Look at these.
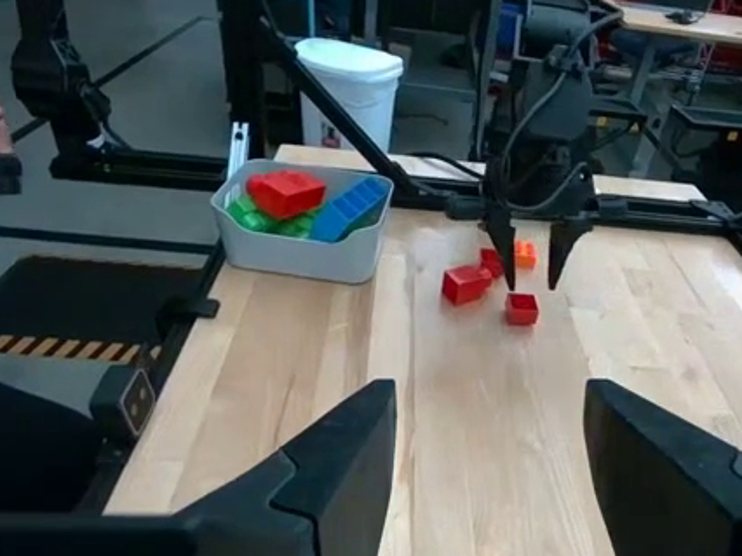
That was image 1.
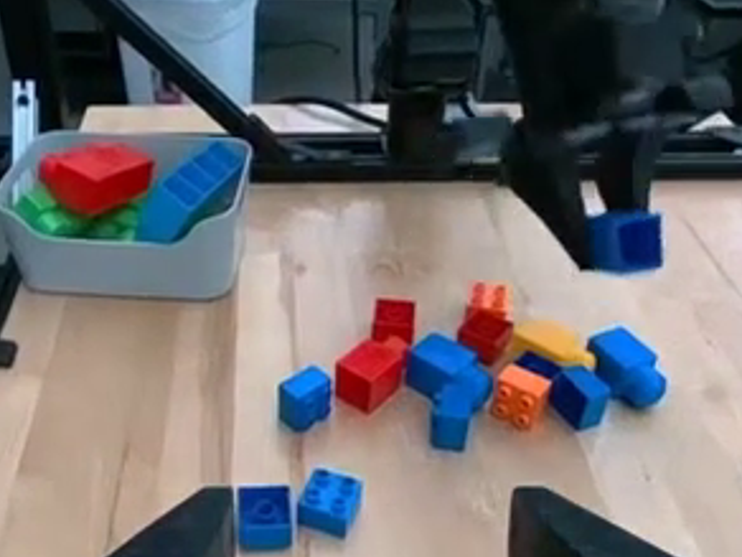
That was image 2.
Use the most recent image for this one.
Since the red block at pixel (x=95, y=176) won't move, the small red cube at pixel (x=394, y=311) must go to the left in the image to meet it.
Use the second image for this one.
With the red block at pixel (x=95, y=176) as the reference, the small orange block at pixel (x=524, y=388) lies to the right in the picture.
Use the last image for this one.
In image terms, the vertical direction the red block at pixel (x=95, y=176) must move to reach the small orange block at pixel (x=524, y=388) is down.
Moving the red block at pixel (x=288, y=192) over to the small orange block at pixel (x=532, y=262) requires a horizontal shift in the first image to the right.
